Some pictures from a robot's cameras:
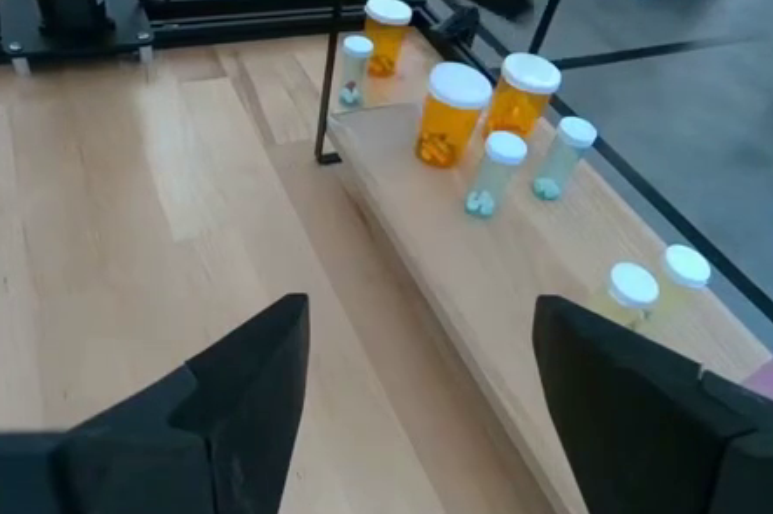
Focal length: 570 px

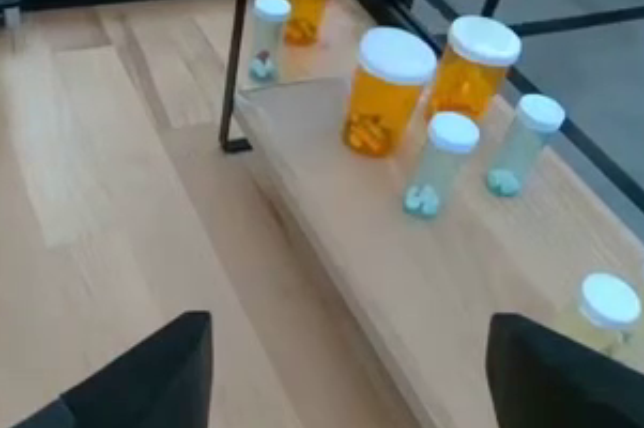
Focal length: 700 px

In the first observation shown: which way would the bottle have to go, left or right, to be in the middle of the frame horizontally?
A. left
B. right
A
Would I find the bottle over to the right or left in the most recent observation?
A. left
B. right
B
